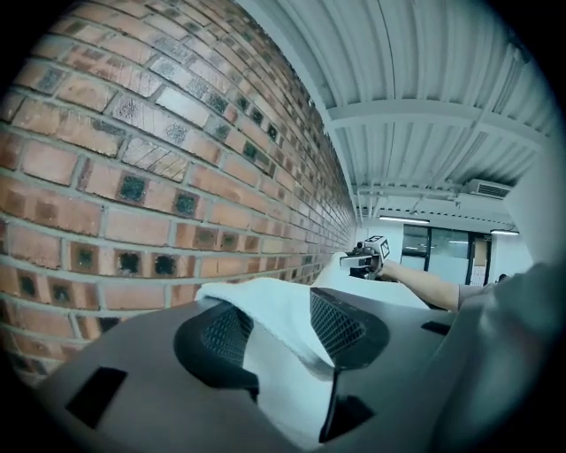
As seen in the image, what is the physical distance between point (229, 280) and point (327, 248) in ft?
2.96

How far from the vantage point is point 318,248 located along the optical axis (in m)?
0.86

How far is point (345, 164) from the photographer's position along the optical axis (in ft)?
4.84

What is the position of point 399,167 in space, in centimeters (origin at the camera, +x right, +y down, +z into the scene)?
(177.2, -86.9, 153.3)

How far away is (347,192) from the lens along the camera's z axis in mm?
1676

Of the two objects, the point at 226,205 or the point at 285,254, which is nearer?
the point at 226,205

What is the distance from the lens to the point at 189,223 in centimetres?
22.9

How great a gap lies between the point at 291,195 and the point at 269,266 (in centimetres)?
28.2

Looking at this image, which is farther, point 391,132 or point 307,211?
point 391,132

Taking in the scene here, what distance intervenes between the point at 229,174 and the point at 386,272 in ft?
1.73

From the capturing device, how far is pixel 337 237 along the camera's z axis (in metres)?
1.36

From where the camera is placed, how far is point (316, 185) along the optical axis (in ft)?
2.37

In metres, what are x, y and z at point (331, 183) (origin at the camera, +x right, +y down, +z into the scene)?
(0.386, -0.324, 0.976)

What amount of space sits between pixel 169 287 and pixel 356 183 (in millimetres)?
2863

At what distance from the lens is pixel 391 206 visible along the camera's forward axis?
2.96 m

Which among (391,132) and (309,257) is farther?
(391,132)

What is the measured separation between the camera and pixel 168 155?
0.584 ft

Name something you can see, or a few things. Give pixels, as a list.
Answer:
- cloth (266, 310)
